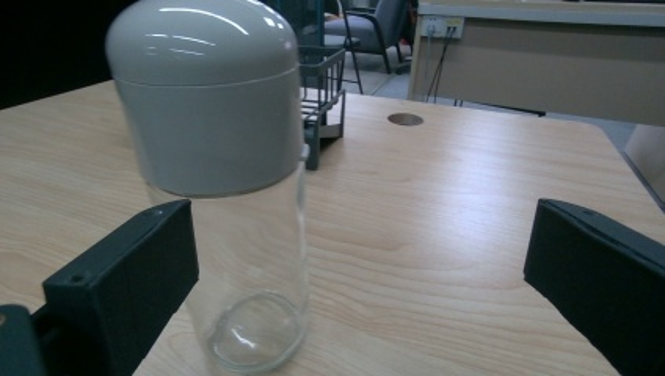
1. Tell me if the point at x=337, y=282 is beyond 500 millimeters from the camera.
no
2. Range to the point at x=171, y=242?
79 millimeters
3. How far is the point at x=141, y=25 to the point at x=337, y=282?
176 millimeters
4. From where the camera is, is the point at x=301, y=320 the more distant one compared to the point at x=601, y=325?
yes
